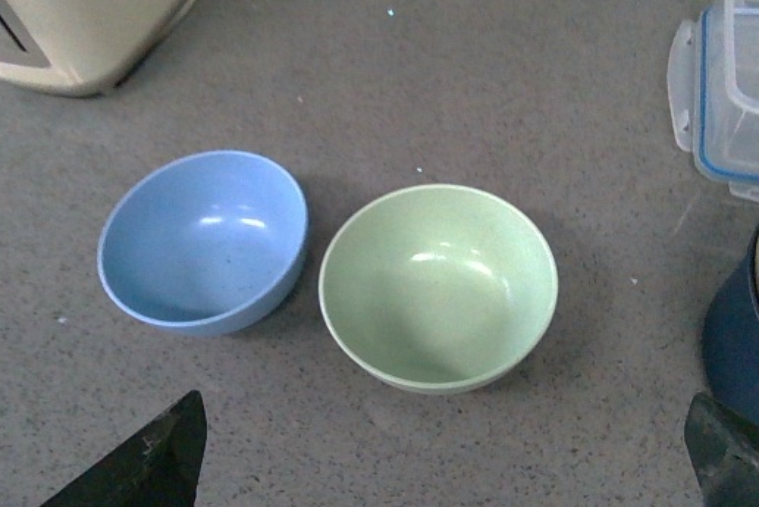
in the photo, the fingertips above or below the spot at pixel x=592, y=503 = above
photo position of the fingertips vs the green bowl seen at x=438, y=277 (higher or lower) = lower
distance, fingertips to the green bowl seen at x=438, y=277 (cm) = 29
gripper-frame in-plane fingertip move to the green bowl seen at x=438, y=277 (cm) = 3 right, 13 down
